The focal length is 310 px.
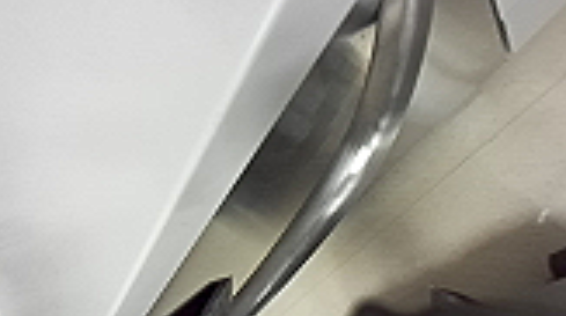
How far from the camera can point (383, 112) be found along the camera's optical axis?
0.140m

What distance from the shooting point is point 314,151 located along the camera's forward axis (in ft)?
0.772

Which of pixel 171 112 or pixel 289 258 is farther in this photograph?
pixel 289 258

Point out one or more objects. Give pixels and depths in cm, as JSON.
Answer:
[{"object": "brushed steel door", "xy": [286, 175], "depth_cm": 23.5}]

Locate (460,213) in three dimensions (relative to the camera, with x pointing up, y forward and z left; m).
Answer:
(-0.147, 0.829, -0.466)

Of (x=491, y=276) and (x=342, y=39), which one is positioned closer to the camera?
(x=342, y=39)

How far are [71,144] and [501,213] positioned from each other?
89.9 centimetres

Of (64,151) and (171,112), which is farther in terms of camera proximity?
(64,151)

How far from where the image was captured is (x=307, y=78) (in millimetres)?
163

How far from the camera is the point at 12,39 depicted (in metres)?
0.159

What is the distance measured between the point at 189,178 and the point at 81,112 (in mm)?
65

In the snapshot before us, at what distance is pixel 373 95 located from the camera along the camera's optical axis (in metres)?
0.140

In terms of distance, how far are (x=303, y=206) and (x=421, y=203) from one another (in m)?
0.816

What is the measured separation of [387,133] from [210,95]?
3.20 inches

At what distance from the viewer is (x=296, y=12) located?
0.409 feet

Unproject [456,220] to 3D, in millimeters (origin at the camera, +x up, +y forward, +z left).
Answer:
(-166, 835, -461)

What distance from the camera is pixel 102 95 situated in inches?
5.93

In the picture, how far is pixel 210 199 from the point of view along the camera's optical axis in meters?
0.188
